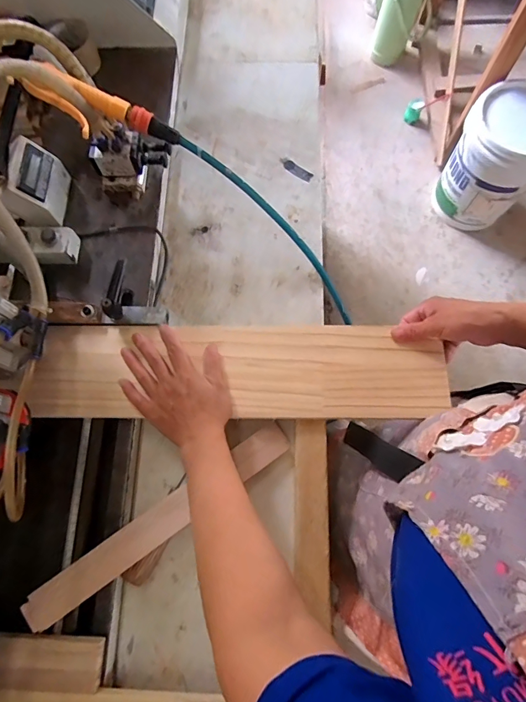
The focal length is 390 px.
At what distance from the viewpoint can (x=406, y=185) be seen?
159.0 centimetres

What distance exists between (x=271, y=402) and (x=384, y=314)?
39.79 inches

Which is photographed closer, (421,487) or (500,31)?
(421,487)

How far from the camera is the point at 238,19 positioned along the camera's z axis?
2.417ft

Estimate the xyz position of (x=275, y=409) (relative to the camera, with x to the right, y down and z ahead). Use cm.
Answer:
(1.5, 7.4, 48.6)

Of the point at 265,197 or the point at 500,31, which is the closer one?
the point at 265,197

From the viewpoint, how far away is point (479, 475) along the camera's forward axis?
24.7cm

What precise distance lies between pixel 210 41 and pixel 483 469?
0.837 metres

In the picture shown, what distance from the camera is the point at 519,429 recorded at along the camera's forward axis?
0.899 feet

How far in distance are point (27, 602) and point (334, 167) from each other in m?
1.601

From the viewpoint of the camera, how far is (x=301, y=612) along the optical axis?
28.3 cm

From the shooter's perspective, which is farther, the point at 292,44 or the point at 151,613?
the point at 292,44

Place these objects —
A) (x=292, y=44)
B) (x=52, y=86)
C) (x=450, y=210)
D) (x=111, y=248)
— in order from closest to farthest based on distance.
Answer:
(x=52, y=86) → (x=111, y=248) → (x=292, y=44) → (x=450, y=210)

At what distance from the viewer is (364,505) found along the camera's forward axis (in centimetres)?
45.5

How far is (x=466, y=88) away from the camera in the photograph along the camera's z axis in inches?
65.25

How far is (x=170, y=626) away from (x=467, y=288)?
4.645ft

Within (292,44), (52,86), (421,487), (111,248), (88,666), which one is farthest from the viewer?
(292,44)

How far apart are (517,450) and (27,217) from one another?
0.630 m

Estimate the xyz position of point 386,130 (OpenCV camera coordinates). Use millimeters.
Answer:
(512, -911, 1675)

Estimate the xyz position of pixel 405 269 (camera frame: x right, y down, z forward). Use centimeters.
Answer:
(52.8, -30.1, 148.4)

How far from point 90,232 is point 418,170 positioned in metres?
1.465

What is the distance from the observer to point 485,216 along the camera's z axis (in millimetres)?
1415

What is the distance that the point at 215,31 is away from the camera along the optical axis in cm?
73.9
